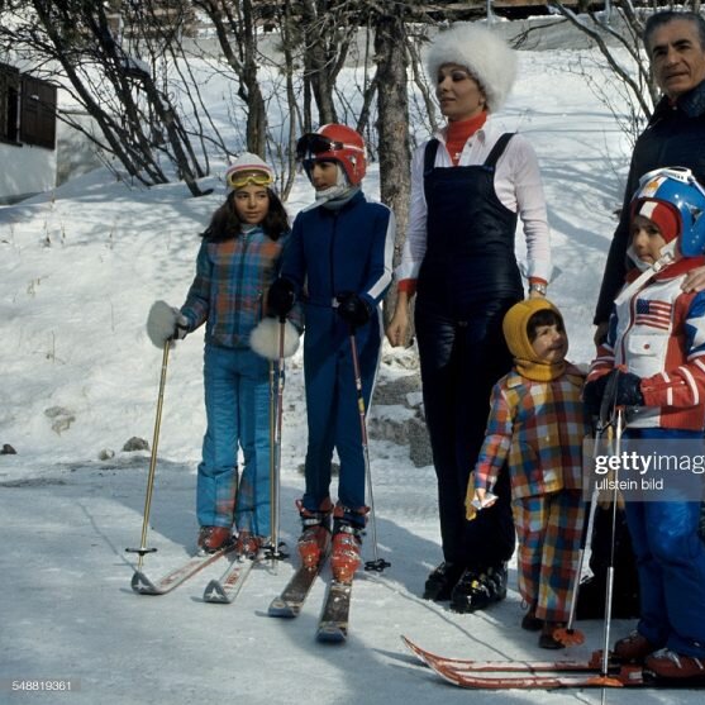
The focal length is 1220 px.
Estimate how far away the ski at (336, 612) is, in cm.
421.1
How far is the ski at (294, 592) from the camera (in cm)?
449.2
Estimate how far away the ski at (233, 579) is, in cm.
465.8
